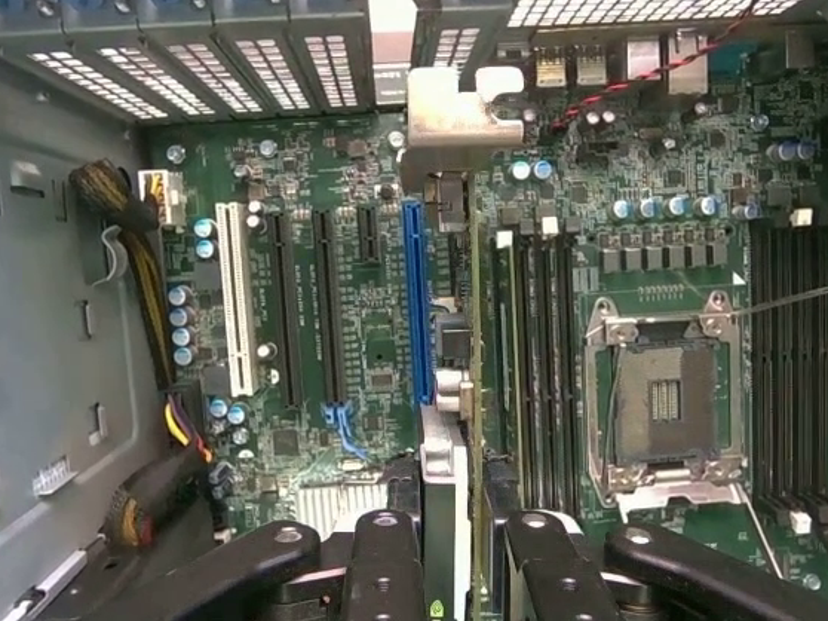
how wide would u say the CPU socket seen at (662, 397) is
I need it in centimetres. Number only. 7.7
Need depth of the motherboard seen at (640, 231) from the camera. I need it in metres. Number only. 0.273
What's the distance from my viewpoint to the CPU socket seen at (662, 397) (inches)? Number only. 11.0
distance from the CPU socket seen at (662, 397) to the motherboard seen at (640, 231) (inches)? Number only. 3.2
